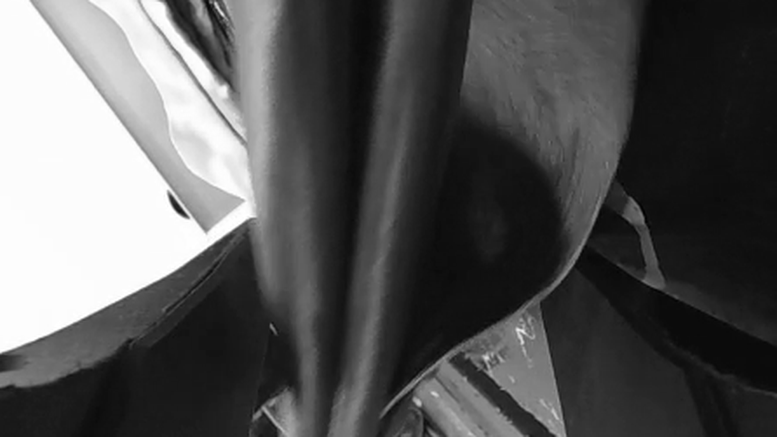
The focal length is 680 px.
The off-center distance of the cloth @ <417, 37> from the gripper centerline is 0.3 centimetres to the right.
